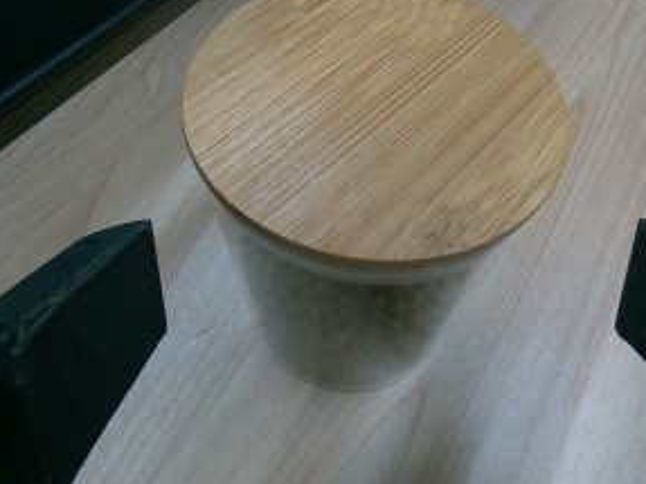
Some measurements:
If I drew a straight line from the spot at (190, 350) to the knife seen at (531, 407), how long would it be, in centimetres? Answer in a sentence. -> I don't see the knife anywhere in the frame.
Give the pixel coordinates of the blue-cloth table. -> I can't find the blue-cloth table in this picture.
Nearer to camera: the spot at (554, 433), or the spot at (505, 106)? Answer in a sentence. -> Comparing how far the spot at (554, 433) and the spot at (505, 106) are from the camera, the nearer is the spot at (505, 106).
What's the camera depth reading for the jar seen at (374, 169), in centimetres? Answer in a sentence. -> The jar seen at (374, 169) has a depth from the camera of 7.6 cm.
